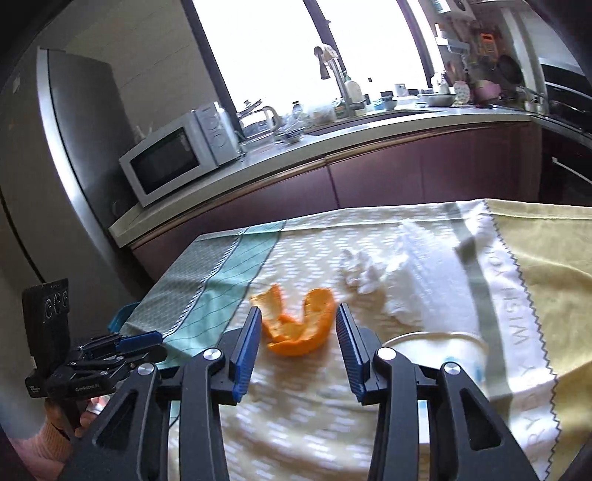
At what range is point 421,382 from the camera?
0.06 metres

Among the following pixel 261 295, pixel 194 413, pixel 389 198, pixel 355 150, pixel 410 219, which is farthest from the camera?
pixel 389 198

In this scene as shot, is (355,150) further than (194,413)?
Yes

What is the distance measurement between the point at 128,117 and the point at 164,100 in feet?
0.74

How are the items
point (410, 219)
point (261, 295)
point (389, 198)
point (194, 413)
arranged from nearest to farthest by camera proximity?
point (194, 413), point (261, 295), point (410, 219), point (389, 198)

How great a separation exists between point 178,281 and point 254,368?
0.828 feet

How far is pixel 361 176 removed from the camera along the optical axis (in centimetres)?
65.8

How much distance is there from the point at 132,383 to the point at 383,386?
88mm

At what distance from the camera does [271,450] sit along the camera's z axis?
127mm

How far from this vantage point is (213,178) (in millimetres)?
645

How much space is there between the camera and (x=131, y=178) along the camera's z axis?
68.3 centimetres

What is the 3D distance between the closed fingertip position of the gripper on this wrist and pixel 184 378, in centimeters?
7.8

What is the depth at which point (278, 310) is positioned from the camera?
0.765 feet

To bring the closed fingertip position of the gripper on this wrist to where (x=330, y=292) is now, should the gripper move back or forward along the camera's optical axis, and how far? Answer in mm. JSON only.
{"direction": "forward", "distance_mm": 84}

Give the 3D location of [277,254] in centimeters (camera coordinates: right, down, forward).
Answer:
(-3.1, -0.2, 34.2)

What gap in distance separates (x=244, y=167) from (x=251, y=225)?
0.581 ft

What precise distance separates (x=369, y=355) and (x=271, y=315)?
0.525ft

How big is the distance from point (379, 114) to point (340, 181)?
664mm

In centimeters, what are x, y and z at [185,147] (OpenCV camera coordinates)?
(-40.1, -38.9, 67.4)

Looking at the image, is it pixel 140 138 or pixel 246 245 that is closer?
pixel 246 245

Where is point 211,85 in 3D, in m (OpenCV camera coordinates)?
(-0.430, -0.853, 0.836)

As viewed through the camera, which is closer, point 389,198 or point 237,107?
point 389,198

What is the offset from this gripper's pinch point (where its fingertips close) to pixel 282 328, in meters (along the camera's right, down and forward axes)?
(-0.015, 0.032, 0.076)

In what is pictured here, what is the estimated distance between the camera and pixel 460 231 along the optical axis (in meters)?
0.24

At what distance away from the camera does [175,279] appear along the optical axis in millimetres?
376

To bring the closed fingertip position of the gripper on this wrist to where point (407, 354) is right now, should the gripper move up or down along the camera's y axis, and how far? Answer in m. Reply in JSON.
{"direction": "down", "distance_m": 0.028}

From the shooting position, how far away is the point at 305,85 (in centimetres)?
101.0
